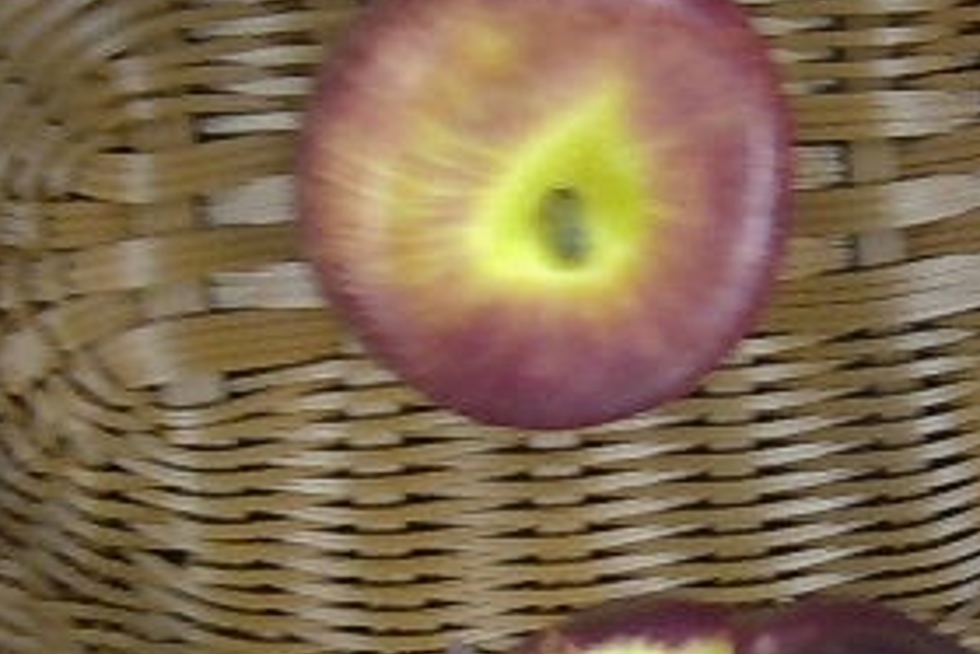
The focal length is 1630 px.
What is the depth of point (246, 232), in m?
0.292
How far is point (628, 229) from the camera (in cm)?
23.2
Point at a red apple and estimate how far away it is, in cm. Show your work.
Location: (544, 145)
Edges: (299, 178), (789, 178)
Apparent size = 789 − 299 = 490 px
Real size ≈ 7.0 cm
Depth = focal length × real size ÷ apparent size = 1630 × 7.0 ÷ 490 = 23.3 cm
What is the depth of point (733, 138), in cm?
23.2
